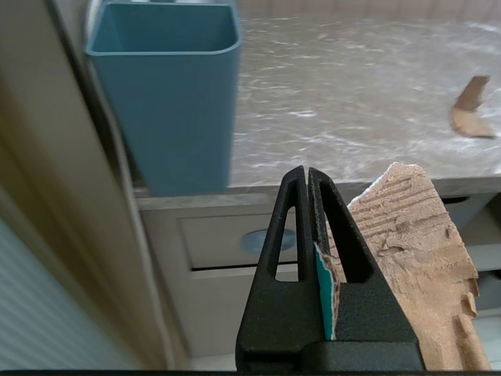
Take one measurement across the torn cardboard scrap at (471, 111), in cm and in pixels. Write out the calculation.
Real size ≈ 8.4 cm
Endpoints: (469, 82), (474, 136)
Apparent size = sqrt((474 - 469)^2 + (136 - 82)^2) = 54 px
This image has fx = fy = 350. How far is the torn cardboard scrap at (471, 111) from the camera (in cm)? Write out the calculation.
Distance = focal length * real size / apparent size = 350 * 8.4 / 54 = 54.4 cm
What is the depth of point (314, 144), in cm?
48.2
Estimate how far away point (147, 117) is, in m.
0.300
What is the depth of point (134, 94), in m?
0.278
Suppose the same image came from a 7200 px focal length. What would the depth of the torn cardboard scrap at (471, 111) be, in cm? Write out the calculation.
Distance = focal length * real size / apparent size = 7200 * 8.4 / 54 = 1120.0 cm
